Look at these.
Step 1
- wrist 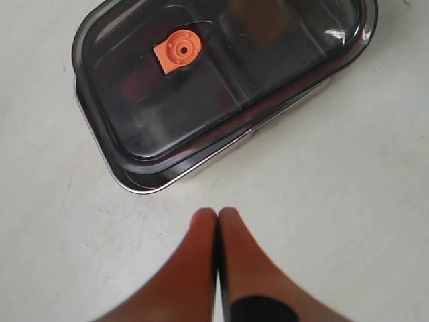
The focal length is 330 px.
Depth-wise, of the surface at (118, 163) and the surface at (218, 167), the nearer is the surface at (118, 163).
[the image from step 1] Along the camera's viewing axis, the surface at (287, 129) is 297 millimetres out.
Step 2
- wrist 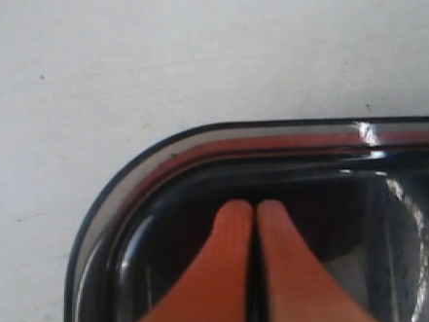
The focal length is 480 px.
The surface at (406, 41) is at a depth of 174 millimetres.
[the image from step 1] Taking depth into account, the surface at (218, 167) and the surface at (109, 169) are 98 millimetres apart.
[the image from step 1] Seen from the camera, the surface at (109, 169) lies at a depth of 274 millimetres.
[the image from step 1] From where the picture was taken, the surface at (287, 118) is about 299 millimetres away.
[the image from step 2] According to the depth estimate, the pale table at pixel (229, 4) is 165 millimetres from the camera.
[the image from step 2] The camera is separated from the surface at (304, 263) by 90 millimetres.
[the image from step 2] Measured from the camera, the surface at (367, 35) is 173 millimetres away.
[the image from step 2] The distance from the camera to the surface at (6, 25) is 158 millimetres.
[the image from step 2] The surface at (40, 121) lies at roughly 161 millimetres from the camera.
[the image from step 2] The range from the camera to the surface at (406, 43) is 174 millimetres.
